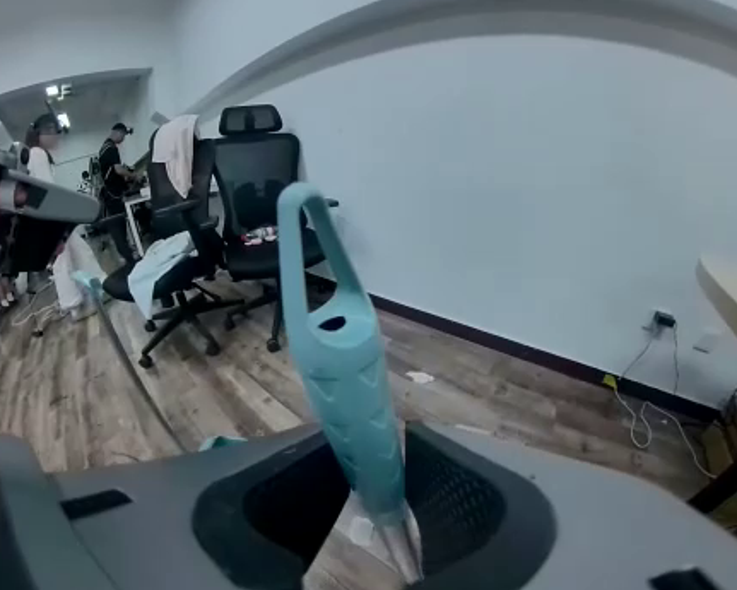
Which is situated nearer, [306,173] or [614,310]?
[614,310]

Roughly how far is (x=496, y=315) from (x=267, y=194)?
137.0cm

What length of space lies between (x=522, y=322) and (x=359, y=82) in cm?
134.4

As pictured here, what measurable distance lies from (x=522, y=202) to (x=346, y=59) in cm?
107.4

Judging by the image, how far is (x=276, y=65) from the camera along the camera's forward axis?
49.50 inches

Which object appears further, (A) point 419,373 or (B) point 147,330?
(B) point 147,330

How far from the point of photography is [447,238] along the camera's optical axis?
1.108 meters

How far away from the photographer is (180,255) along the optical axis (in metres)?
1.052

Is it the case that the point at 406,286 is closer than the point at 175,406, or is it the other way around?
the point at 175,406

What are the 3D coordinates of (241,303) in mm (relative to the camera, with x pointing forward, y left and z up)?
(1518, 783, -52)

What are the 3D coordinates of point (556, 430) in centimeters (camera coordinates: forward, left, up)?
(75.8, -69.5, -50.5)

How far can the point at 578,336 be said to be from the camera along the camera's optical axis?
34.95 inches

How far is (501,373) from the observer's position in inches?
40.79

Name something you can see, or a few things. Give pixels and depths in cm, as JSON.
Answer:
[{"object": "teal plastic broom handle", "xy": [346, 359], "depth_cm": 6.2}]

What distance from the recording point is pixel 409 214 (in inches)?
46.18

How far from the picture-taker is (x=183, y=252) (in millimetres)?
1073

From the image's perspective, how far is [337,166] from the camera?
1.314 m

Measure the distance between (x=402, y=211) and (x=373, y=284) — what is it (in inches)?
19.00
